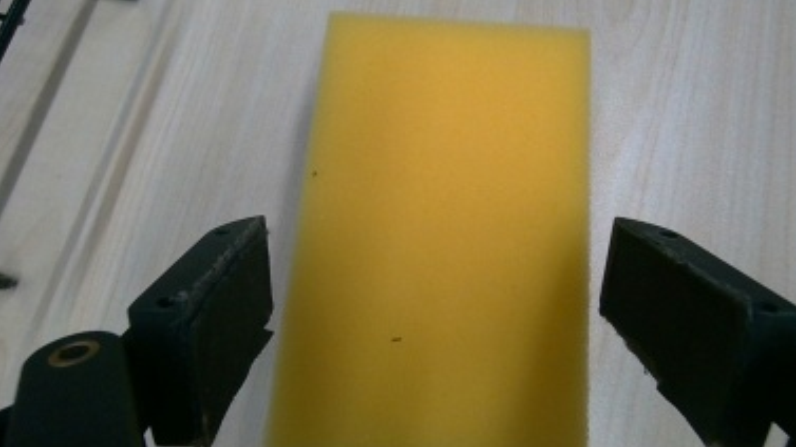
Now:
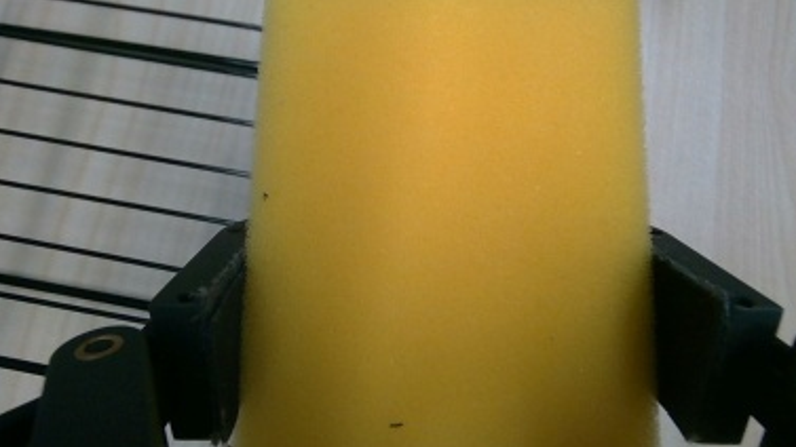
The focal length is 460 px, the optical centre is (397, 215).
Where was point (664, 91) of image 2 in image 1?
[445, 9]
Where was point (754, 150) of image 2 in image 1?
hidden
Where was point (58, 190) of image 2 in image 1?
out of view
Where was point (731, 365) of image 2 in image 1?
on the gripper
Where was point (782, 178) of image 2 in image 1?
hidden
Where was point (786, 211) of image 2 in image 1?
hidden
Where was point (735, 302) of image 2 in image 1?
on the gripper
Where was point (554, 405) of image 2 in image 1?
out of view
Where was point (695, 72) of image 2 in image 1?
out of view
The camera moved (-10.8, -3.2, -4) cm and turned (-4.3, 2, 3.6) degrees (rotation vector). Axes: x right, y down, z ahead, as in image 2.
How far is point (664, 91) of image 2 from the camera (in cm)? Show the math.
Same point in image 1: (445, 9)
Lens distortion: small
With the camera's turn undone = (445, 9) rotated by (4.3, -2, -3.6) degrees = (416, -36)
Shift in x = 416 - 664 = -248 px
Pixels from centre = 416 - 397 = 19 px
Depth = (focal length * move right - pixels from centre * move ahead) / shift = (460 * (-10.8) - 19 * (-4)) / (-248) = (-4968 - (-76)) / (-248) = -4892 / (-248) = 19.7 cm
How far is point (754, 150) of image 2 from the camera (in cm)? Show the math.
Same point in image 1: hidden, so can't triangulate
Depth by eye ~ 19.1 cm
